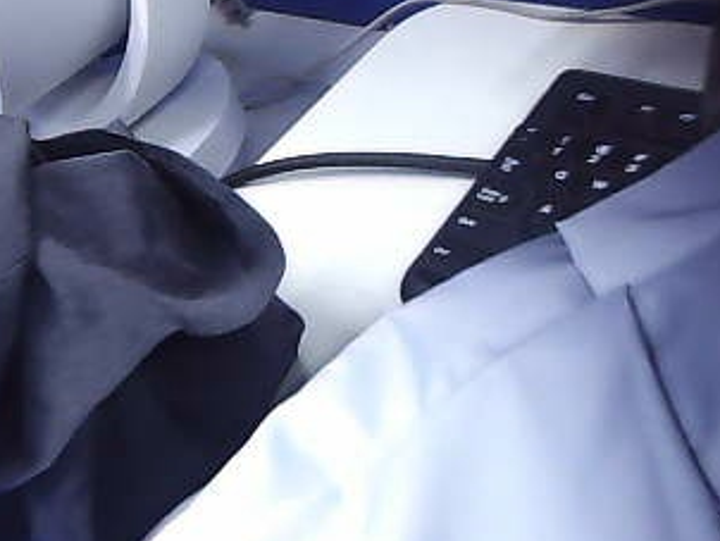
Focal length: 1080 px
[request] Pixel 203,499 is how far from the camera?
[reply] 37 cm
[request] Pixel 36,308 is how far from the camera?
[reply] 39 cm
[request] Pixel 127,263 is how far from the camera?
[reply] 41 cm
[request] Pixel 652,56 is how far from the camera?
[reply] 61 cm
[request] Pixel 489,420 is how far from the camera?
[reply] 34 cm
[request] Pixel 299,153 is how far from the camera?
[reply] 65 cm
